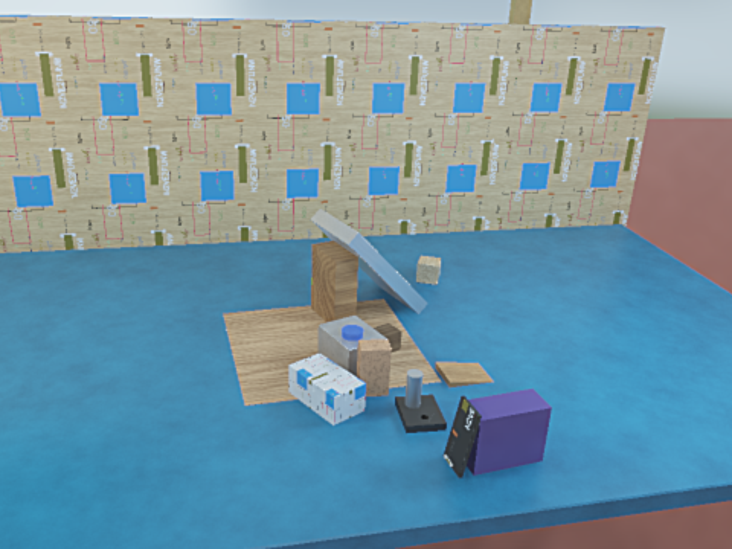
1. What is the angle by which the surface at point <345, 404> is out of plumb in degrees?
about 0 deg
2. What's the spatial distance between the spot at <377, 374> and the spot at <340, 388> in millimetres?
about 71 mm
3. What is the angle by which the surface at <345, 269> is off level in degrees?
about 89 deg
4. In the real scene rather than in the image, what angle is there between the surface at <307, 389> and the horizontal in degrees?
about 89 deg
